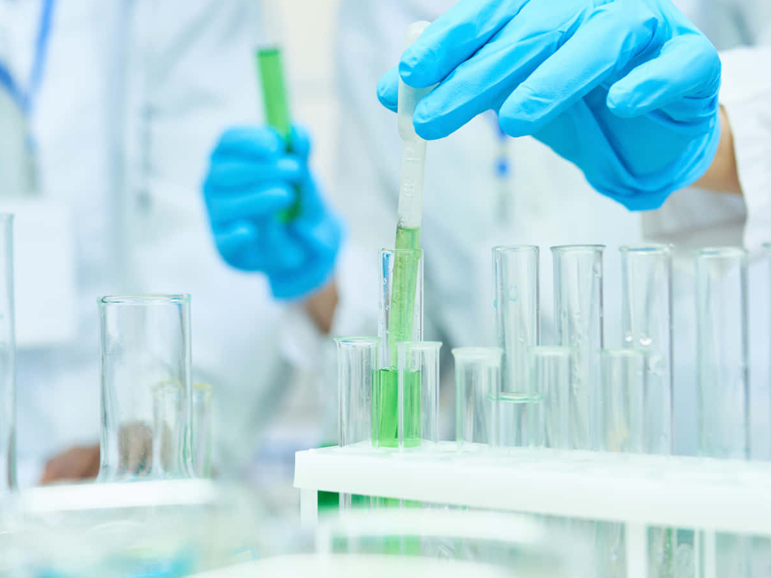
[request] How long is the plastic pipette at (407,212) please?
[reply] 14.0cm
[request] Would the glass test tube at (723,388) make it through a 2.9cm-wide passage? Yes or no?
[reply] yes
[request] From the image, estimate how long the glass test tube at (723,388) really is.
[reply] 12.3cm
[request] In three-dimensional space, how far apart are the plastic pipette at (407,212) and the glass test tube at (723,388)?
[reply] 14.1cm
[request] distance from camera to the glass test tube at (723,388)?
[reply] 47.7cm
